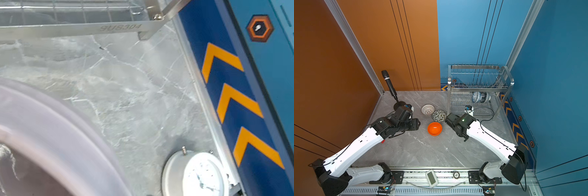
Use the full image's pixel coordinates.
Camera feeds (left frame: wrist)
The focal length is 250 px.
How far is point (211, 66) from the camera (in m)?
0.517
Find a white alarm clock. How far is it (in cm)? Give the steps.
Pixel: (200, 186)
Opposite edges: (160, 190), (229, 188)
Size in the image = √((229 - 160)² + (190 - 188)²) = 69 px
Actual size ≈ 9.7 cm
Distance = focal length × actual size / size in the image = 250 × 9.7 / 69 = 35.1 cm
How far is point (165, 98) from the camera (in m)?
0.409
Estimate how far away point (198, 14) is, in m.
0.525
